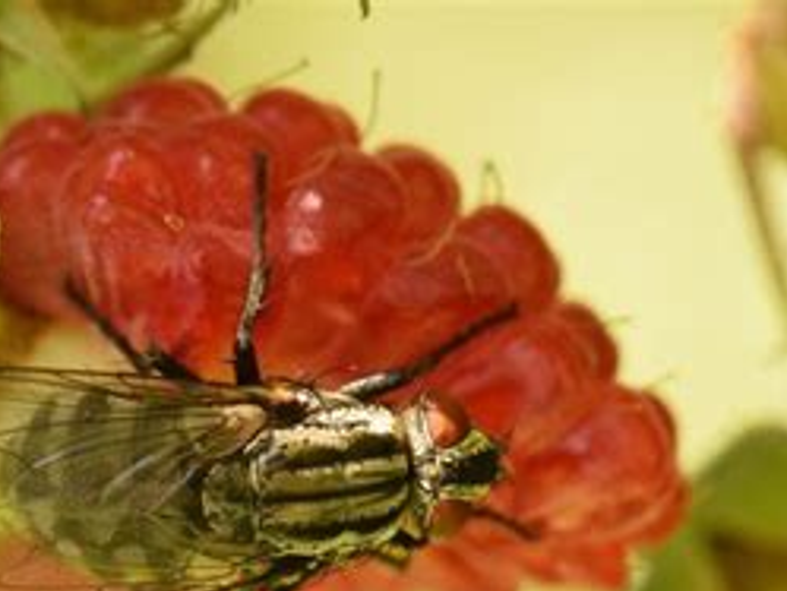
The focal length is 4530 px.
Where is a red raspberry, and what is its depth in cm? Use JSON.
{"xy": [339, 327], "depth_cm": 10.3}
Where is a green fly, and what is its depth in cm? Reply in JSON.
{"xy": [172, 485], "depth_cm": 10.6}
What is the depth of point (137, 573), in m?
0.104
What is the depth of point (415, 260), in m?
0.101
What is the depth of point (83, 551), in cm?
10.3
